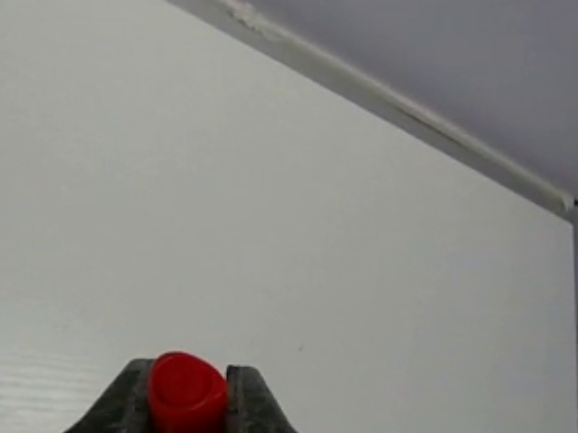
Operator: Check whether the distance from the camera to pixel column 239, row 96 exceeds 120 centimetres.
Robot: No.
Operator: What is the true 3D distance from pixel column 452, row 102 to pixel column 393, row 420? Reply in plain English.
Robot: They're about 27.2 centimetres apart.
Operator: What distance is pixel column 393, row 420 from the camera at? Reply in plain English.
Robot: 57.0 centimetres or so.
Operator: I wonder if pixel column 459, row 291 is further away from the camera than pixel column 45, row 38.
Robot: Yes.
Operator: Pixel column 496, row 231 — depth? Reply in plain English.
Robot: Roughly 74.3 centimetres.
Operator: Find the depth of pixel column 485, row 430. Reply in plain English.
Robot: 67.0 centimetres, roughly.
Operator: Pixel column 452, row 102 closer than 30 centimetres to the lens?
Robot: No.
